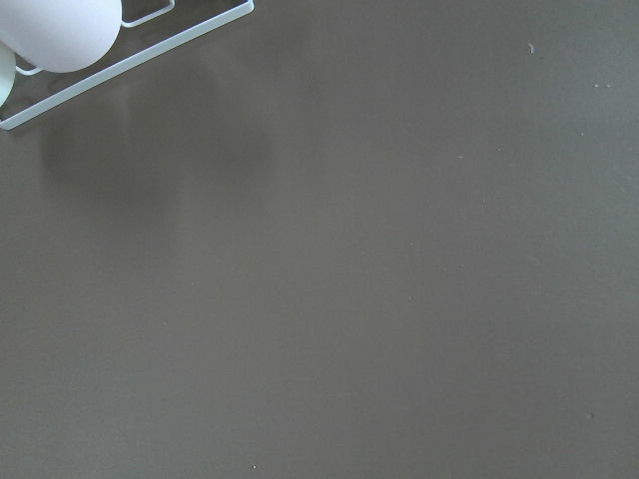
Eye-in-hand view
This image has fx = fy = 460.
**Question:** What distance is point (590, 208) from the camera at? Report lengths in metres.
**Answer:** 0.373 m

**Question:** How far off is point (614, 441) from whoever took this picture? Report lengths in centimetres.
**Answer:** 37.6 cm

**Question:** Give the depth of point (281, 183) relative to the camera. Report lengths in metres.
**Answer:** 0.372 m

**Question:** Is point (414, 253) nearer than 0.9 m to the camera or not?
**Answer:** Yes

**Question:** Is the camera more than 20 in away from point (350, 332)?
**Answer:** No

